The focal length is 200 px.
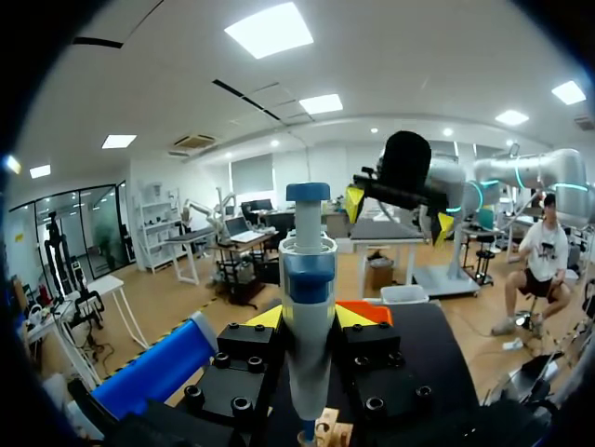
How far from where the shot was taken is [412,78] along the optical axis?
1.65 meters

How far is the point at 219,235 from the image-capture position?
269.1 cm

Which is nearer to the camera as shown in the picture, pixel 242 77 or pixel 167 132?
pixel 242 77

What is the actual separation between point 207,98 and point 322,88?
1526 millimetres

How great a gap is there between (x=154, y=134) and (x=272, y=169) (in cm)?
359.0

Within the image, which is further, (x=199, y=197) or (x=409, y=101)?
(x=199, y=197)

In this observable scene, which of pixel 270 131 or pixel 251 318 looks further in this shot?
pixel 270 131

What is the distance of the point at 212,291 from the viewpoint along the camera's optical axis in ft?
8.15

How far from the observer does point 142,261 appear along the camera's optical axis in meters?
3.40

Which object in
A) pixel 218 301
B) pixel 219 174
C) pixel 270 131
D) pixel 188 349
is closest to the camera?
pixel 188 349

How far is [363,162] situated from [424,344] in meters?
4.95

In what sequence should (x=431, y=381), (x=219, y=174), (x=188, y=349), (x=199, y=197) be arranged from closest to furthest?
(x=188, y=349), (x=431, y=381), (x=199, y=197), (x=219, y=174)

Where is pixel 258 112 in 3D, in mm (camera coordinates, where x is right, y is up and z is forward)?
(-780, 1960, 2722)

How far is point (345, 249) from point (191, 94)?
3637 mm

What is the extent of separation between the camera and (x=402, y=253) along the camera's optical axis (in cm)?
333.8

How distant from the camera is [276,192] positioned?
5.67 m

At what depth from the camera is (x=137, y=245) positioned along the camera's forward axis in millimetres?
3322

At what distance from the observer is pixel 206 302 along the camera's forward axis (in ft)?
7.24

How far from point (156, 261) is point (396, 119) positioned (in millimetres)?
5723

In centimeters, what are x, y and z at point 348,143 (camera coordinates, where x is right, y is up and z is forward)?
(108.7, 233.6, 476.1)

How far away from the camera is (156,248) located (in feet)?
11.36

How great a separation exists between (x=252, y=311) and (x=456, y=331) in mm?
2085

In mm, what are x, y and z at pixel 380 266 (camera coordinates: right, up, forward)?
(862, -398, 2175)
